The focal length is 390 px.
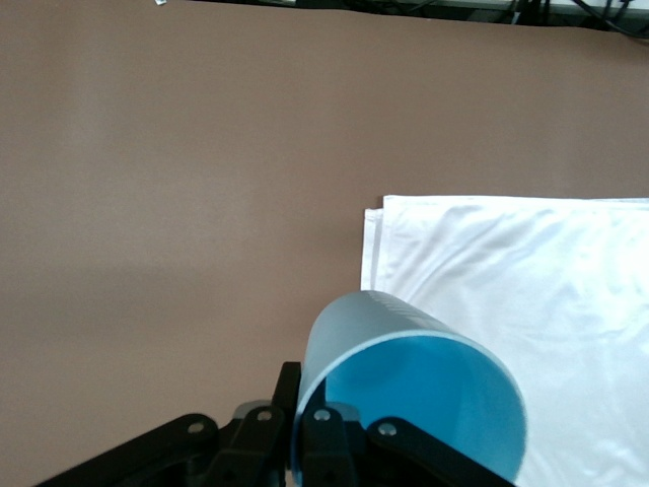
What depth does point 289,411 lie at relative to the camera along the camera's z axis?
12.7cm

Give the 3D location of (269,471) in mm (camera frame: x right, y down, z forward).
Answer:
(-15, 56, 97)

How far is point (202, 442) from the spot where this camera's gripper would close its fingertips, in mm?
64

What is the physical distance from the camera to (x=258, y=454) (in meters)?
0.093

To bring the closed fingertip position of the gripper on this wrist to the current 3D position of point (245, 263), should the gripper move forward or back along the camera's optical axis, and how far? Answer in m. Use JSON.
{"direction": "forward", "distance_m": 0.250}

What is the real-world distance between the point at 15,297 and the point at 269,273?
0.848 ft

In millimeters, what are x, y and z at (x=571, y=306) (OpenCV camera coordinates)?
(276, 67, 441)

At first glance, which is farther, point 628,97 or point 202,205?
point 628,97

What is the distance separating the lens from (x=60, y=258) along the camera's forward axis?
1.311 ft

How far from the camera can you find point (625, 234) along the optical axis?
1.448 ft

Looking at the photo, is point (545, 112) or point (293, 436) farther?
point (545, 112)

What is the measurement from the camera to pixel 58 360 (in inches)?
15.89

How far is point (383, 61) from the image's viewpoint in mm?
415

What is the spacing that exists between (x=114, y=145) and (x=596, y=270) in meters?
0.540

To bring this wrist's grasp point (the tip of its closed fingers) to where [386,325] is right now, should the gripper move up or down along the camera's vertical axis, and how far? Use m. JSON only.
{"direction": "up", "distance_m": 0.036}

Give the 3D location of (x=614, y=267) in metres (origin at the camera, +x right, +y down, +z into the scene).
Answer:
(0.325, 0.022, 0.442)

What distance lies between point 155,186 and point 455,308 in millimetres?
345

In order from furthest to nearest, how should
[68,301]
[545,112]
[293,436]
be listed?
[545,112]
[68,301]
[293,436]

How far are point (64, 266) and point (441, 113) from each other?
426 mm

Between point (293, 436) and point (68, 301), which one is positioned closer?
point (293, 436)

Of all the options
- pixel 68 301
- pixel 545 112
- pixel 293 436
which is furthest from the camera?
pixel 545 112

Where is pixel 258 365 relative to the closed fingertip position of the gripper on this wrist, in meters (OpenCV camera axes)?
(-0.064, 0.064, 0.256)

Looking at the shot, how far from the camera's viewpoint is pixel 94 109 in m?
0.395

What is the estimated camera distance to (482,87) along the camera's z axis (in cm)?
42.3

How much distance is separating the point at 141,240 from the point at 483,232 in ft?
1.192

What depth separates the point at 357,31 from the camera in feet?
1.350

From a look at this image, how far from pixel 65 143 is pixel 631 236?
61.9cm
